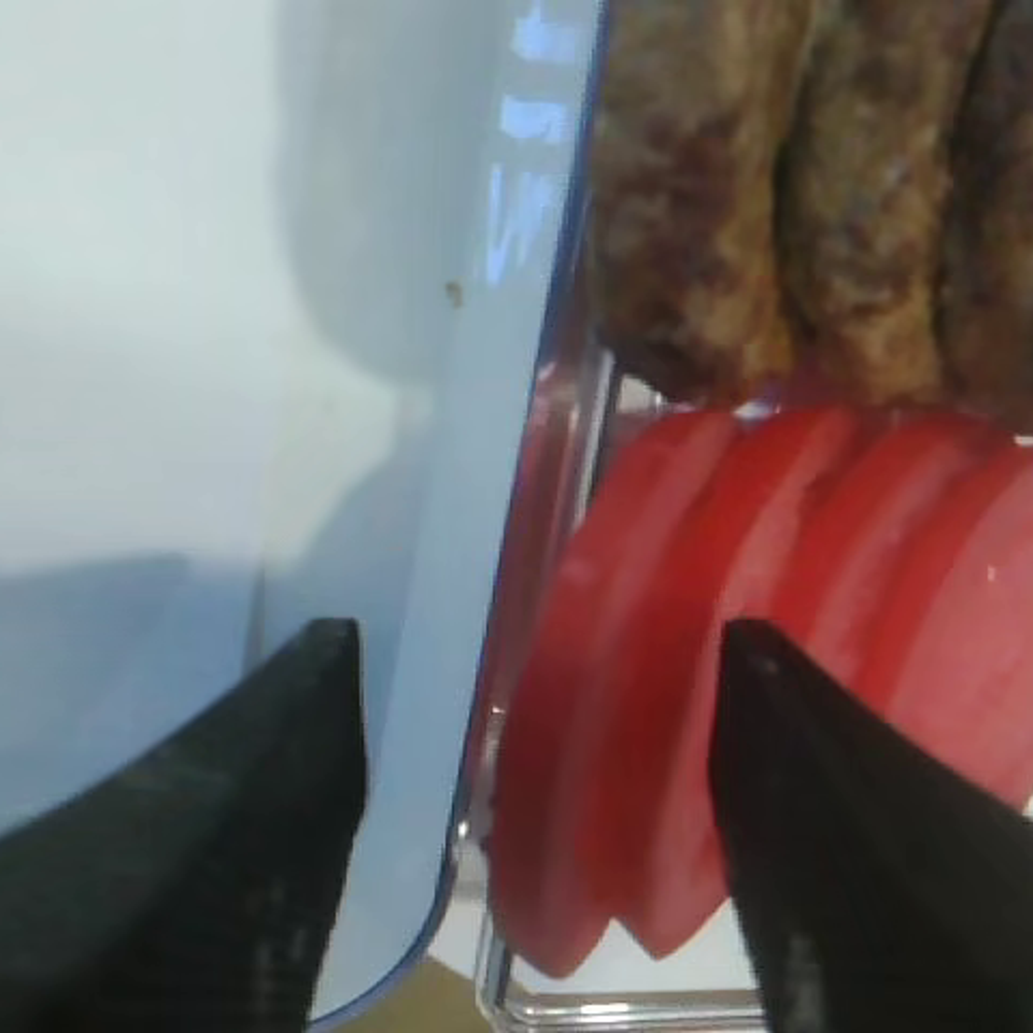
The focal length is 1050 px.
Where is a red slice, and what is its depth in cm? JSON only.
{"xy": [552, 913], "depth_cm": 14.2}
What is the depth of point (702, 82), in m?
0.088
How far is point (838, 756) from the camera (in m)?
0.087
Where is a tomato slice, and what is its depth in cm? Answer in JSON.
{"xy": [728, 554], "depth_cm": 13.7}
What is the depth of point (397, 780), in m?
0.180
